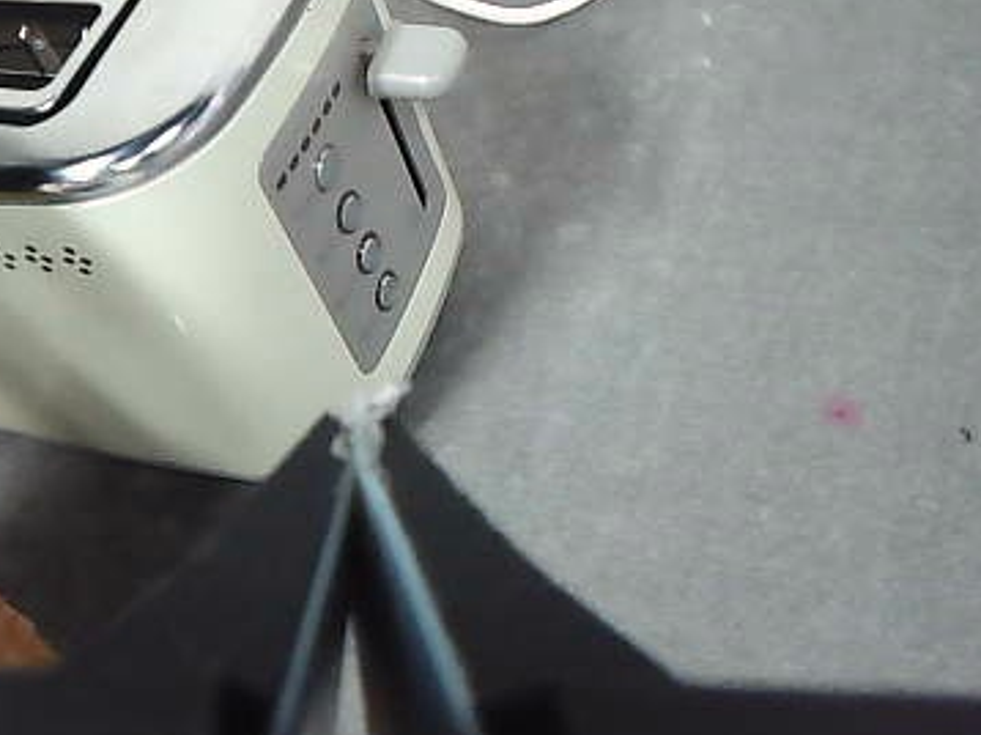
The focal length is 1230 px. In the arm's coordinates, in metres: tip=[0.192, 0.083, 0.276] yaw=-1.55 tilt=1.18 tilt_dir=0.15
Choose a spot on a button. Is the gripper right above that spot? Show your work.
Button: pixel (349, 212)
Where the gripper would land: below the picture
Offset right in the picture ≈ -0.051 m
Offset up in the picture ≈ 0.195 m
Picture right, in the arm's axes = (cos(yaw), sin(yaw)) = (cos(-1.55), sin(-1.55)) = (0.021, -1.000)
Picture up, in the arm's axes = (-sin(yaw), cos(yaw)) = (1.000, 0.021)
Move = offset right * picture right + offset up * picture up = -0.051 * (0.021, -1.000) + 0.195 * (1.000, 0.021) = (0.194, 0.055) m
Goal = tip + move = (0.192, 0.083) + (0.194, 0.055) = (0.386, 0.138) m
Distance to move = sqrt(0.194^2 + 0.055^2) = 0.202 m
Lined up (within 0.02 m)? 0.202 >= 0.02, so no
